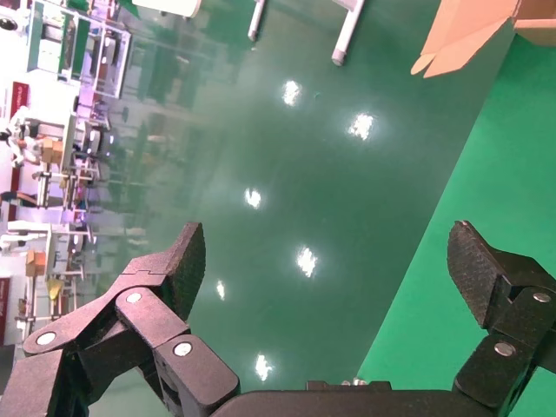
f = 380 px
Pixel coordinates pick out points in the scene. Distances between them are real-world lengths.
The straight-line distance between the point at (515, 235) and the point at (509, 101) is 0.12 m.
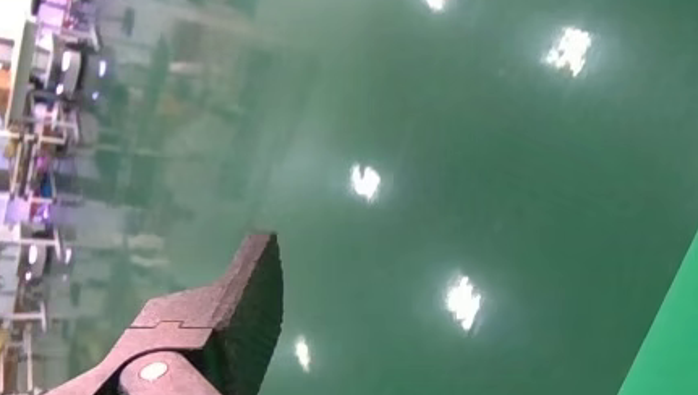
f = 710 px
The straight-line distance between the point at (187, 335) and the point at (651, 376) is 0.35 m.
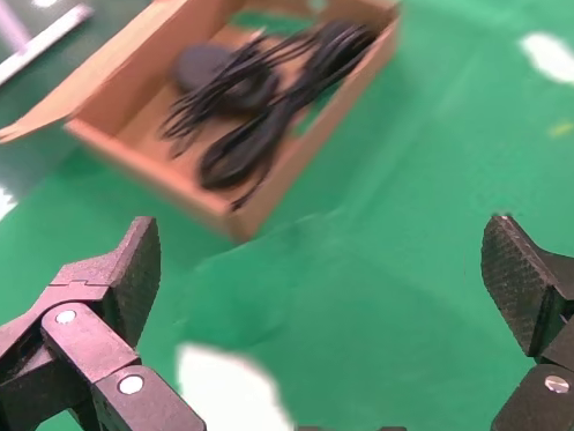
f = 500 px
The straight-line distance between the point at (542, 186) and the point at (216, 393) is 0.29 m.
